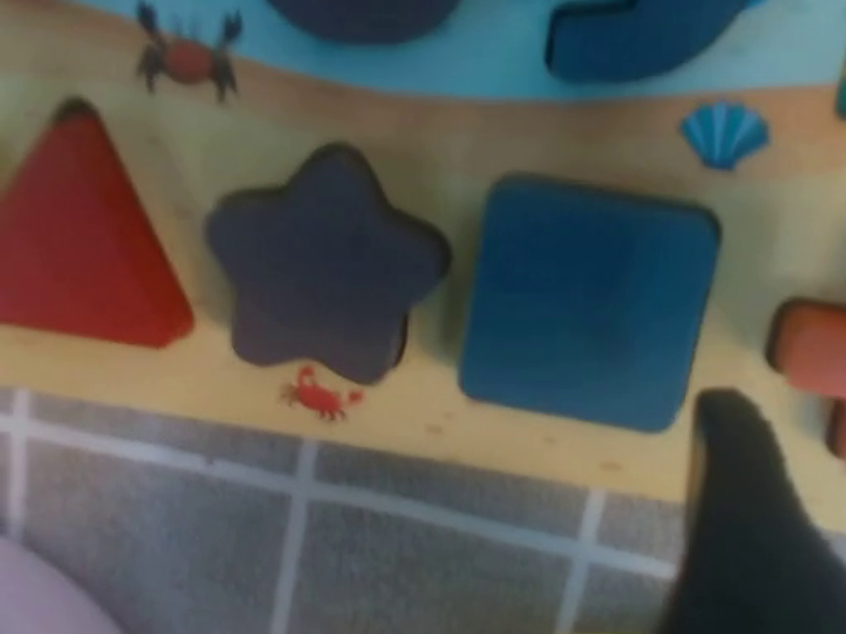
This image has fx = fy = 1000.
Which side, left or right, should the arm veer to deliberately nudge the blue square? right
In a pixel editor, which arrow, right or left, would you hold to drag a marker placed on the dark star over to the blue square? right
